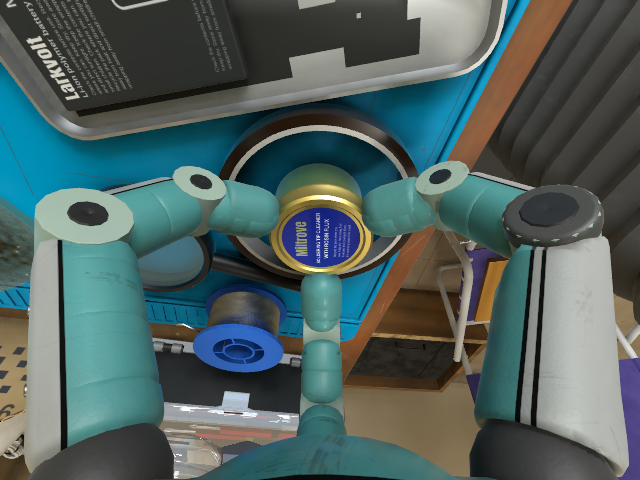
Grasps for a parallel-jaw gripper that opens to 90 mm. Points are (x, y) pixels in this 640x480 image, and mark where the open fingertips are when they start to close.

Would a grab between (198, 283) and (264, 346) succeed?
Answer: Yes

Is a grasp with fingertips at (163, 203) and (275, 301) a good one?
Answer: No

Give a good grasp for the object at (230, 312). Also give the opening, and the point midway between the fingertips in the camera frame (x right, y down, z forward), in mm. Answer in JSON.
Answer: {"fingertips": [[175, 306], [303, 324]], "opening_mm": 76, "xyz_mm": [-47, 46, 191]}

